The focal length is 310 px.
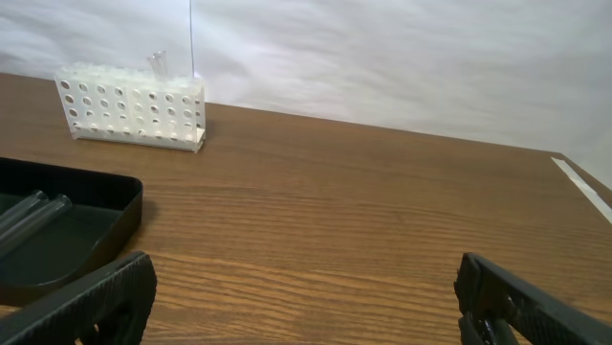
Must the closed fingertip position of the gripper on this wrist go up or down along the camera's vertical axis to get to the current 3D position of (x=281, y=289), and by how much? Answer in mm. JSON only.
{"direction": "down", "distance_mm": 76}

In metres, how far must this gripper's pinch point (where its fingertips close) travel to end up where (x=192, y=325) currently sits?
0.197

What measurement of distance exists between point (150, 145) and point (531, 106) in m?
0.690

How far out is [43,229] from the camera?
29.9 centimetres

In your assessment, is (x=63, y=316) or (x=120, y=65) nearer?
(x=63, y=316)

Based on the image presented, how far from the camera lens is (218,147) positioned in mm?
480

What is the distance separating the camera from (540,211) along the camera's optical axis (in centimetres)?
46.4

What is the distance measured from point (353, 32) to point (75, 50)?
0.507m

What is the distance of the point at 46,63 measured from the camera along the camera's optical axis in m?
0.582

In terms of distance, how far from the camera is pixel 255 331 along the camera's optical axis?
0.251 meters

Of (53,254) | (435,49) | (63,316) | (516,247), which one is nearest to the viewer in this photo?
(63,316)

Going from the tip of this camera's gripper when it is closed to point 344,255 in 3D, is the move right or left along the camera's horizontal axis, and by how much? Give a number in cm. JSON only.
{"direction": "right", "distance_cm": 4.0}

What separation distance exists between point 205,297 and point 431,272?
23.0 centimetres

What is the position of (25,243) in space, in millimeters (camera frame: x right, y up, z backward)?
(-257, -62, -283)

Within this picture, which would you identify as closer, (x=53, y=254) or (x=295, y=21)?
(x=53, y=254)

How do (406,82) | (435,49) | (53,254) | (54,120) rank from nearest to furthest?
(53,254) → (54,120) → (435,49) → (406,82)

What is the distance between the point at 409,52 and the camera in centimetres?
55.5

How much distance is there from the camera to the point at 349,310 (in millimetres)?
280

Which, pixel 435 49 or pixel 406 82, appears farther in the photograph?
pixel 406 82

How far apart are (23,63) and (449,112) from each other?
82.2cm

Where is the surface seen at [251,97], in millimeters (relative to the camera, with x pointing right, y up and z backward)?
(-108, 153, -610)

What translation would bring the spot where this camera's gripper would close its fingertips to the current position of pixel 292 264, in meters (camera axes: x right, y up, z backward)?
(-0.015, -0.060, -0.216)

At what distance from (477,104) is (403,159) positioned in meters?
0.215

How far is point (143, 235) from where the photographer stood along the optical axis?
316mm

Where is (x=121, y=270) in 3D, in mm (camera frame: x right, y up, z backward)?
(-49, -25, -82)

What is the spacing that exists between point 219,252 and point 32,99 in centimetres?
47.6

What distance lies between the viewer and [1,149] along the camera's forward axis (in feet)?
1.307
